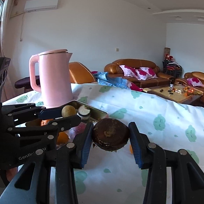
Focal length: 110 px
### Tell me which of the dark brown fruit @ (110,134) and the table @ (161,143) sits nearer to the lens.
The dark brown fruit.

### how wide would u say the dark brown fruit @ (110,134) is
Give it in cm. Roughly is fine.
4 centimeters.

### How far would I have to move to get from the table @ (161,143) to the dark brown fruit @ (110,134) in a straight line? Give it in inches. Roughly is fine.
8 inches.

